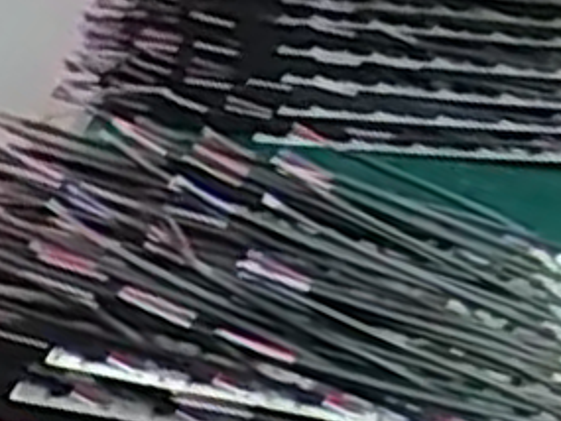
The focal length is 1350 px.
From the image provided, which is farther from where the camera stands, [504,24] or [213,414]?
[504,24]

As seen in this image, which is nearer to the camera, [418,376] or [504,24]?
[418,376]

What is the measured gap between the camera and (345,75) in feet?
2.794

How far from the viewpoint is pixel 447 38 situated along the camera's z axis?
33.93 inches

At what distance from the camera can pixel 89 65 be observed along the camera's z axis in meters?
0.914

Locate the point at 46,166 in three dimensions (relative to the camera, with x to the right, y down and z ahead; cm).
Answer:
(-10.8, -2.1, 62.0)

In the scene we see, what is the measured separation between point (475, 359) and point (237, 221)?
0.118 meters

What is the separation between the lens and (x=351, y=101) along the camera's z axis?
33.26 inches

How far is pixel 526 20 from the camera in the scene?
2.830ft

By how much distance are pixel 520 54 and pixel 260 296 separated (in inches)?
14.95

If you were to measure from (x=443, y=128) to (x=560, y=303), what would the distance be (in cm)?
25.9

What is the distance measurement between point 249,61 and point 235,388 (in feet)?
1.324

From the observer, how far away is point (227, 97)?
84.8cm

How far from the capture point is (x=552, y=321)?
57.9 cm

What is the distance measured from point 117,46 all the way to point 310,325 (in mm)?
472

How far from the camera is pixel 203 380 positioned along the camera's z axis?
49.2 centimetres

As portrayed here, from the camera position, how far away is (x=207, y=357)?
1.634ft

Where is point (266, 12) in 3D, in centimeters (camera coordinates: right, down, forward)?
(-0.9, -12.8, 88.3)

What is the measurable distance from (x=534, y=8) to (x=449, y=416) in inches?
17.04

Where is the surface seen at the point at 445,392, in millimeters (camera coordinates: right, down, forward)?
(59, 66, 499)
